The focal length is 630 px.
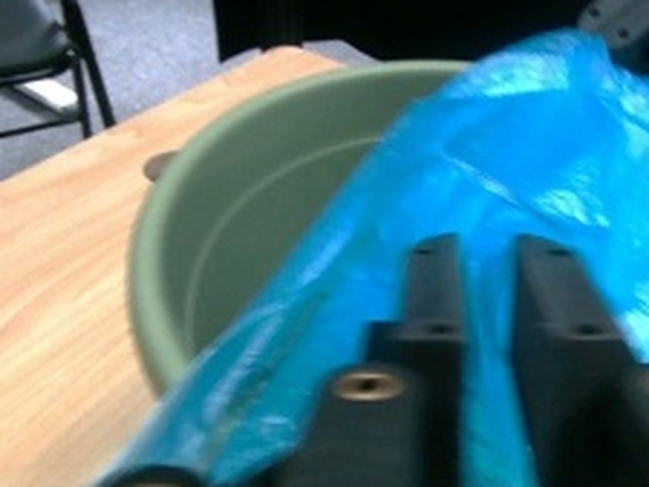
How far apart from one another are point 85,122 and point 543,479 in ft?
4.88

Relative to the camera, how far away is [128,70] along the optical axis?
1.94 m

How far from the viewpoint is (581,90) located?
0.16 meters

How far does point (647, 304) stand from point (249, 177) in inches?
6.04

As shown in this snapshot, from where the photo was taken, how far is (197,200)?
209mm

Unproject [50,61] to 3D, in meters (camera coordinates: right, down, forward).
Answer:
(-0.425, -0.287, 1.084)

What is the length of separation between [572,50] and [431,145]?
0.06m

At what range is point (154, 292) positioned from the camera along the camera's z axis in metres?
0.16

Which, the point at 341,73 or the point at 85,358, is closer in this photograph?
the point at 341,73

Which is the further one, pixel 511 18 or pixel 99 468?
pixel 511 18

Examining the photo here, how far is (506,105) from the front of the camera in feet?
0.52

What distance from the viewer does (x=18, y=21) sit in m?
1.13

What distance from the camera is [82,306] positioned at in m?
0.43

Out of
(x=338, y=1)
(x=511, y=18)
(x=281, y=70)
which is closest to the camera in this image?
(x=281, y=70)

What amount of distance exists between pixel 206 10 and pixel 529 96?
2290 millimetres

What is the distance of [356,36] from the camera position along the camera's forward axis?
1.63m

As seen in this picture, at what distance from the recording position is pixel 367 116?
0.869 feet

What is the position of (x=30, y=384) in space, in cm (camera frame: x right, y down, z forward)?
(-16.4, 8.1, 38.3)

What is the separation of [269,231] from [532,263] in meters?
0.17

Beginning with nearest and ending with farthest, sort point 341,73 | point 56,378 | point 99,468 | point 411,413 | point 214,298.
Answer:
point 411,413
point 214,298
point 341,73
point 99,468
point 56,378

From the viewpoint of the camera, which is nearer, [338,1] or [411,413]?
[411,413]

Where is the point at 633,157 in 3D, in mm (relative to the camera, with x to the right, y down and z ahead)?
(77, -22, 147)

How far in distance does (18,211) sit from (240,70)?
27.2cm
